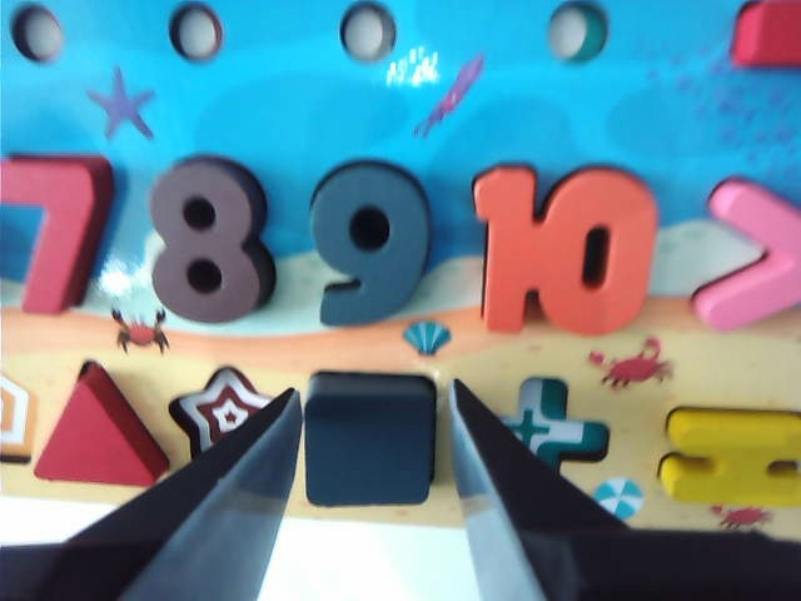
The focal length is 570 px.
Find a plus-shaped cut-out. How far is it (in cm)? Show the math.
Location: (552, 421)
Edge pixels: (521, 388), (590, 461)
Span in pixels = √((590 - 521)² + (461 - 388)²) = 100 px
Real span ≈ 2.7 cm
Depth = focal length × real span / span in pixels = 570 × 2.7 / 100 = 15.4 cm
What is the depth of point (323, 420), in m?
0.14
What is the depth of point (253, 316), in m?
0.14
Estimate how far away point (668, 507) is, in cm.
14.8
